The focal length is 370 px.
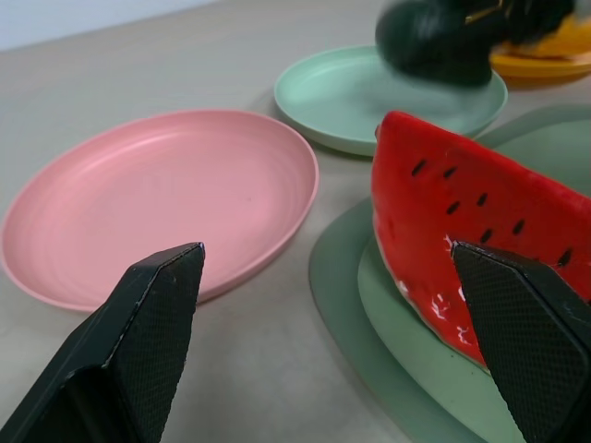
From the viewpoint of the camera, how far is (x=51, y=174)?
0.250 m

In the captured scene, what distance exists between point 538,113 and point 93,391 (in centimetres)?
35.1

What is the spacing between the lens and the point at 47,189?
24.5cm

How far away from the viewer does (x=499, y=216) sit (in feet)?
0.424

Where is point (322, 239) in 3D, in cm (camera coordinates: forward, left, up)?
(21.1, -1.6, -0.9)

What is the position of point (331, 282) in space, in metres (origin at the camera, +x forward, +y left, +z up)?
(0.188, -0.019, -0.031)

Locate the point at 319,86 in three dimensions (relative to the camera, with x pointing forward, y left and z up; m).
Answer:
(0.348, -0.022, 0.131)

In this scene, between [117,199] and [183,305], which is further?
[117,199]

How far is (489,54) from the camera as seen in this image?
24.0 centimetres

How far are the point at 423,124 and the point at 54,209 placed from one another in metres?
0.232

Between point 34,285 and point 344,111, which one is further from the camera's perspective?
point 344,111

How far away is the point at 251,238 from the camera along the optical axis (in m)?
0.214

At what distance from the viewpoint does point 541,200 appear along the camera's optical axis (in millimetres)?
118

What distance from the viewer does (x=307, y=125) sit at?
26.8 cm

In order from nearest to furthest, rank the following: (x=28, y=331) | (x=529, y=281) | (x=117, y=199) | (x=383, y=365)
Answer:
(x=529, y=281) → (x=383, y=365) → (x=28, y=331) → (x=117, y=199)

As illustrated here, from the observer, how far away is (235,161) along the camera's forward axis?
0.893 ft

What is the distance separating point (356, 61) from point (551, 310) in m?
0.358

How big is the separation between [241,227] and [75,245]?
101 millimetres

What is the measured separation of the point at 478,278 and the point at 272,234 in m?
0.137

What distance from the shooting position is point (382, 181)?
163mm

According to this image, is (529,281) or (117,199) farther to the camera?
(117,199)

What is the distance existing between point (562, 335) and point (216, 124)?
28.0 cm

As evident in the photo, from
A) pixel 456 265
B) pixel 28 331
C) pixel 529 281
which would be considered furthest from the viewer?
pixel 28 331
